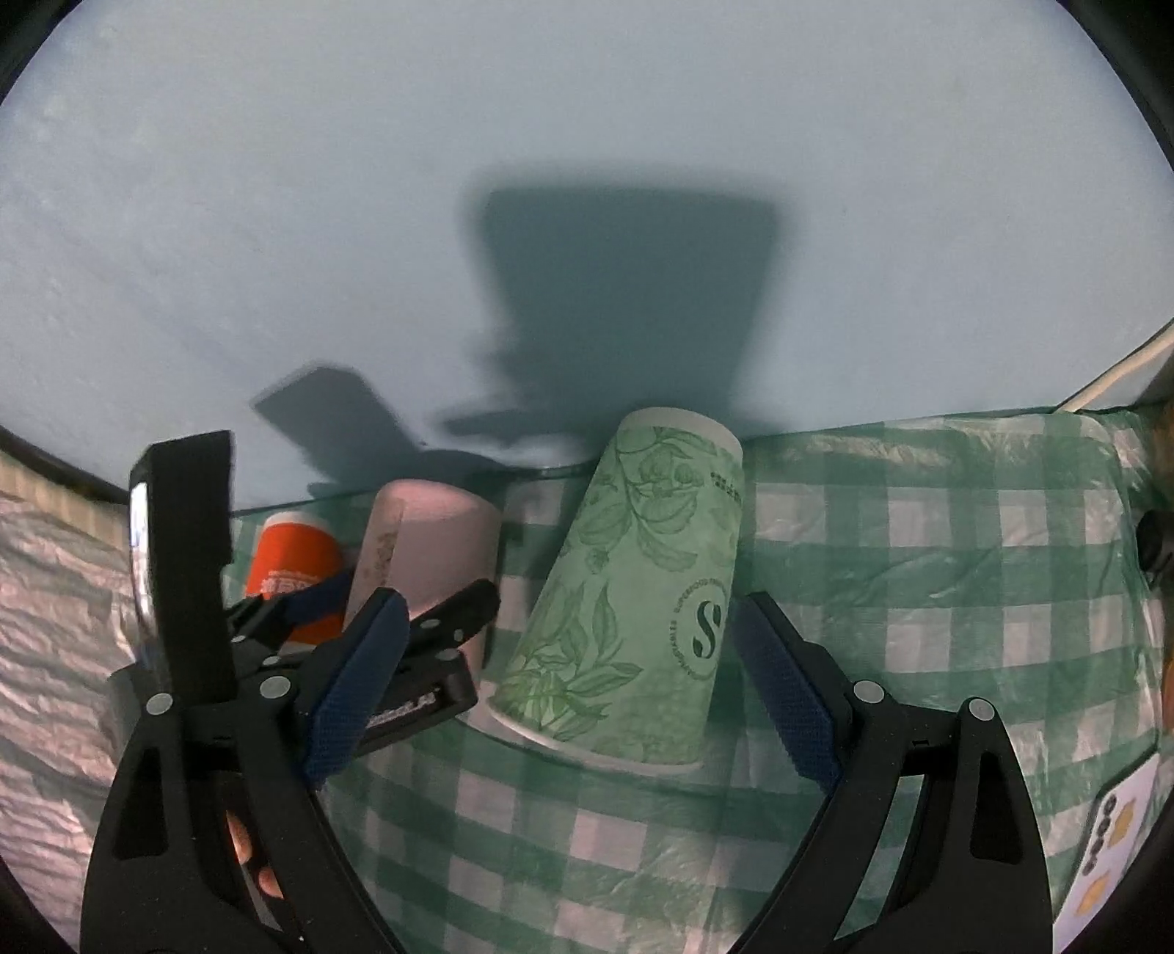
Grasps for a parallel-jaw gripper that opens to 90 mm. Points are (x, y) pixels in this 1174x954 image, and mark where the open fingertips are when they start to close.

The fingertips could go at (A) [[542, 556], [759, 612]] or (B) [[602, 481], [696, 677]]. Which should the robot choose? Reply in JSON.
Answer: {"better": "A", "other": "too_narrow"}

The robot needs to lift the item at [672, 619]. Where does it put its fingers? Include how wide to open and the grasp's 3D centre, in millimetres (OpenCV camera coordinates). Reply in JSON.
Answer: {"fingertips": [[548, 548], [759, 600]], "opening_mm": 85, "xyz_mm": [28, 36, 164]}

